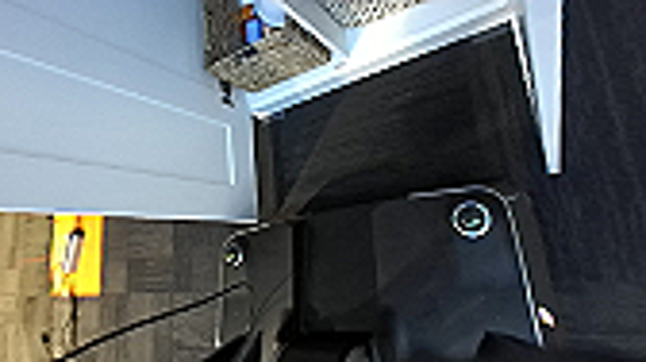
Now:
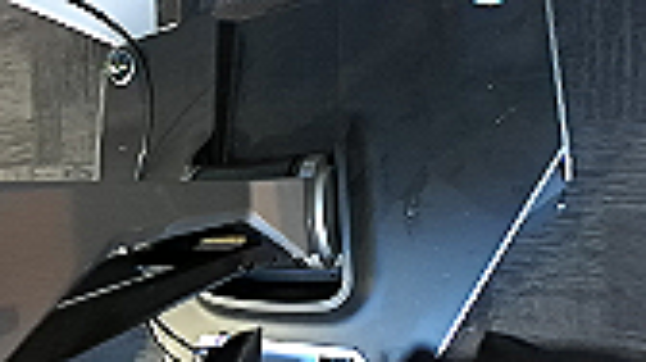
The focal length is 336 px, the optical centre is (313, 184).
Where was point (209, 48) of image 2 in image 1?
[289, 246]
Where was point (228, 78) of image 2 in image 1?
[302, 265]
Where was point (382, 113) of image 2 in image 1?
[406, 310]
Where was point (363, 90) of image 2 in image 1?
[392, 290]
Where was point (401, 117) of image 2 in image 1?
[420, 314]
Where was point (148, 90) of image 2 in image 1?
[250, 273]
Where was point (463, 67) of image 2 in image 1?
[460, 280]
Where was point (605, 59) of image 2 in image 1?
[622, 223]
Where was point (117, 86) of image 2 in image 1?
[231, 268]
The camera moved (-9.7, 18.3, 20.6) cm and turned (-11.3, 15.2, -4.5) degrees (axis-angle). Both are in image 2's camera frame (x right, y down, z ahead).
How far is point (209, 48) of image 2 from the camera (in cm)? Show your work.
Same point in image 1: (289, 246)
Lens distortion: small
With the camera's turn undone = (289, 246) rotated by (11.3, -15.2, 4.5) degrees = (194, 175)
Parallax in y = 175 - 48 = 127 px
Pixels from centre = 175 - 184 = -9 px
Depth = (focal length · move down - pixels from centre · move ahead) / parallax = (336 · 18.3 - (-9) · 20.6) / 127 = (6148.8 - (-185.4)) / 127 = 6334.2 / 127 = 49.9 cm
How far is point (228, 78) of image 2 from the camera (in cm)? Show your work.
Same point in image 1: (302, 265)
Lens distortion: small
With the camera's turn undone = (302, 265) rotated by (11.3, -15.2, 4.5) degrees = (207, 194)
Parallax in y = 194 - 78 = 116 px
Pixels from centre = 194 - 184 = 10 px
Depth = (focal length · move down - pixels from centre · move ahead) / parallax = (336 · 18.3 - 10 · 20.6) / 116 = (6148.8 - 206) / 116 = 5942.8 / 116 = 51.2 cm
